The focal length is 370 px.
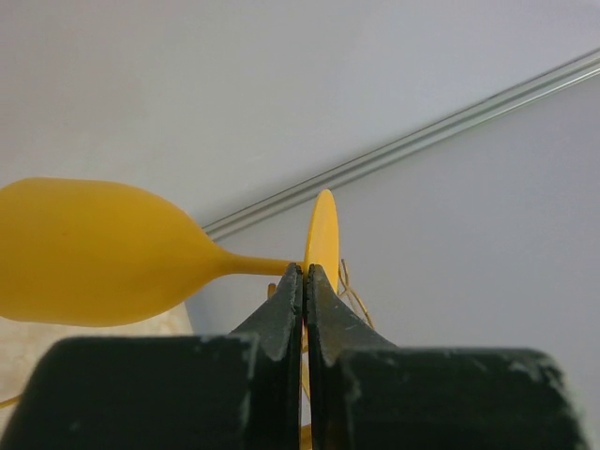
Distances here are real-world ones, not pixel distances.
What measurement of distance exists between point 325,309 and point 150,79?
30.8 cm

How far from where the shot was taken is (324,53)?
0.381 meters

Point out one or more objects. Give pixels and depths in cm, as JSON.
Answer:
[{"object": "bowl", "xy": [94, 253], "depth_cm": 12.6}]

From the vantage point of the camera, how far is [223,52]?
325 mm

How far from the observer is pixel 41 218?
12.6 centimetres

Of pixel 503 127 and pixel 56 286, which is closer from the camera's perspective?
pixel 56 286

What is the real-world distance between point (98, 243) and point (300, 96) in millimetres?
360

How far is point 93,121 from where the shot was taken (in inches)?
13.67

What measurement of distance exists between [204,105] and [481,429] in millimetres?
406

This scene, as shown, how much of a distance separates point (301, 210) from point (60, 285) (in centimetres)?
59.0

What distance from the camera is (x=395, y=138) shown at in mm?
679

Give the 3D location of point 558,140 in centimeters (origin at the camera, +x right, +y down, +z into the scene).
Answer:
(42.8, -14.4, 61.2)

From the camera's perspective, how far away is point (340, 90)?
459mm

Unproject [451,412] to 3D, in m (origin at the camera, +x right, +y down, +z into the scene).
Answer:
(0.012, 0.015, 0.030)

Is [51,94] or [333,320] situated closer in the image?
[333,320]

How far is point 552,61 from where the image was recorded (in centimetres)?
59.9

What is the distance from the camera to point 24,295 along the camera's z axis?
12.6 cm

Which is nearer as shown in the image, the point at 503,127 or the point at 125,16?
the point at 125,16
